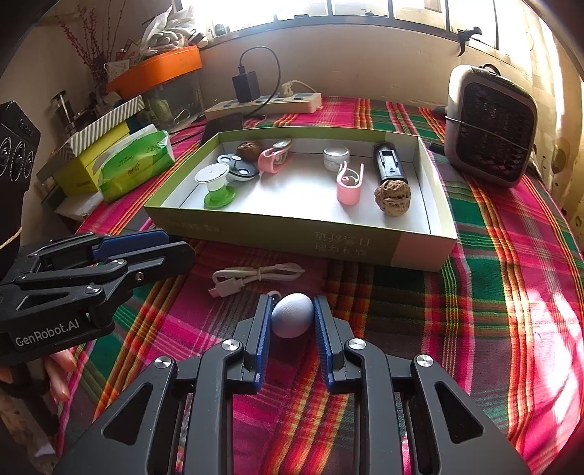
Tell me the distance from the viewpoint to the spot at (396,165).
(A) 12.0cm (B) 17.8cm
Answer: B
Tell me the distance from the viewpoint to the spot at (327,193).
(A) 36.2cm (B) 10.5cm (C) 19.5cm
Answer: C
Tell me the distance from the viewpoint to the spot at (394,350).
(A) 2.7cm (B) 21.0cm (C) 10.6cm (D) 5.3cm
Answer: C
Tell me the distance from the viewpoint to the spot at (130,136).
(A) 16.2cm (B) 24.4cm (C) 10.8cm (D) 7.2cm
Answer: B
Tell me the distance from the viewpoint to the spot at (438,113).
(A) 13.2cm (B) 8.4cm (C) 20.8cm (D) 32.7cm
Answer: D
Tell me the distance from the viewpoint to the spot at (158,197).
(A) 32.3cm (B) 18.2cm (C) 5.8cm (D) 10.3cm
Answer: B
